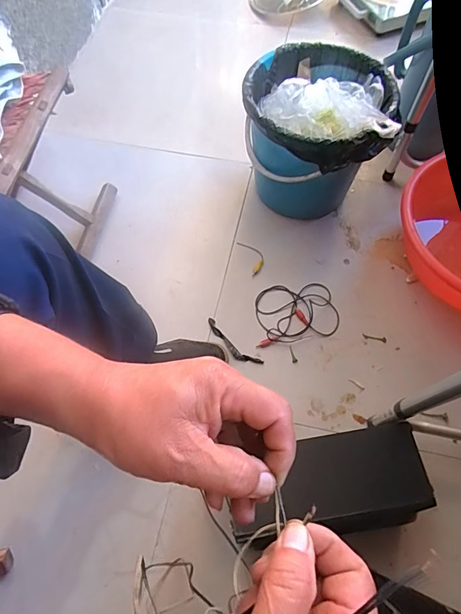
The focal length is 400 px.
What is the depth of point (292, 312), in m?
0.789
